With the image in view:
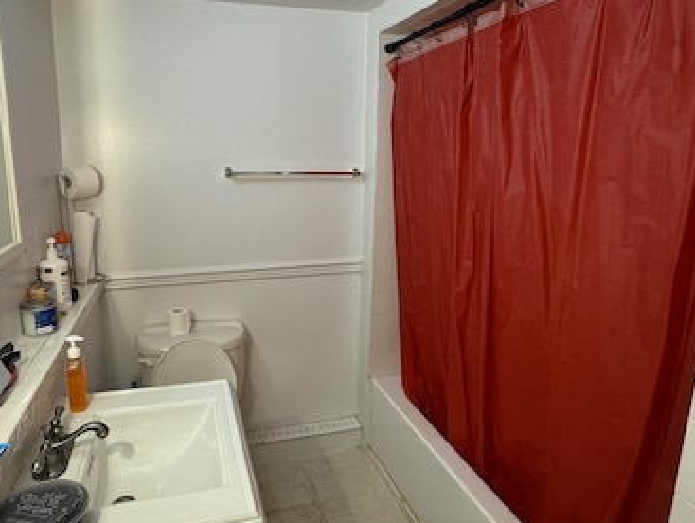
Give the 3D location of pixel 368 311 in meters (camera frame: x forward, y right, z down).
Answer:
(2.33, 0.08, 0.24)

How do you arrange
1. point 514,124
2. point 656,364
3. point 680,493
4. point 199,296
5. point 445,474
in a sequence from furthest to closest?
point 199,296
point 445,474
point 514,124
point 656,364
point 680,493

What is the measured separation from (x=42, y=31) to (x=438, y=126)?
1.50 metres

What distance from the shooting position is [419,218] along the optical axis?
200 cm

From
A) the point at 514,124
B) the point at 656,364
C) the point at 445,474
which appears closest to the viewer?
the point at 656,364

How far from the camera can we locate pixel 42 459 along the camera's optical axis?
40.8 inches

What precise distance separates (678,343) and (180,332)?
1.70 meters

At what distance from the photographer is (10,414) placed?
978 mm

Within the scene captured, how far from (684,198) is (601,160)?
0.72 ft

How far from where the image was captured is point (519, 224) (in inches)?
59.1

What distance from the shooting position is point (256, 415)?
232 centimetres

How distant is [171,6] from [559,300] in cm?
180

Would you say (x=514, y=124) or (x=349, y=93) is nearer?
(x=514, y=124)

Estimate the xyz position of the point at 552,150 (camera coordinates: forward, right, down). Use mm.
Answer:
(1366, 563, -316)

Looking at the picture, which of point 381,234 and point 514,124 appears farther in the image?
point 381,234

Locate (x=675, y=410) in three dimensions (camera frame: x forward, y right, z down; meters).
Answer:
(1.34, 0.85, 0.39)

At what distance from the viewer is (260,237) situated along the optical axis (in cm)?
215

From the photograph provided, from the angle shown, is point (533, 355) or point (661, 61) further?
point (533, 355)

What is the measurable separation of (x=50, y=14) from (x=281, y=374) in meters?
1.83

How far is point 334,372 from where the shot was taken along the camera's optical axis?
2.44 metres

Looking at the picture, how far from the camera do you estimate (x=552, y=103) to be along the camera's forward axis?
1.35 meters

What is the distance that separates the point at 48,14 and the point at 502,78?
166cm

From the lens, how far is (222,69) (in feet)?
6.34
